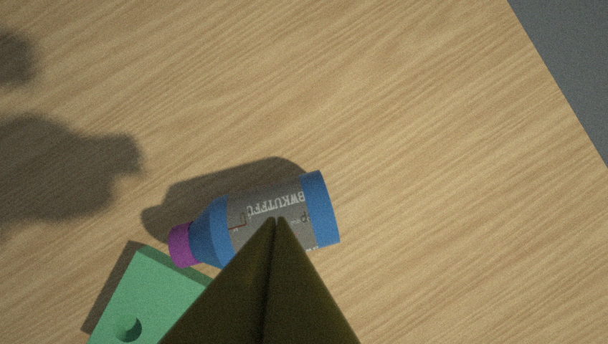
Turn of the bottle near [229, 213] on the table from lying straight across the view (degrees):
15 degrees
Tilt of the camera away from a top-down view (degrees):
2 degrees
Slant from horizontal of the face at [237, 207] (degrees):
42 degrees
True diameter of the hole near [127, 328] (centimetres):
2.1 cm
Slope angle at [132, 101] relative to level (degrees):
0 degrees
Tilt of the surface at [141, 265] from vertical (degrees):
90 degrees
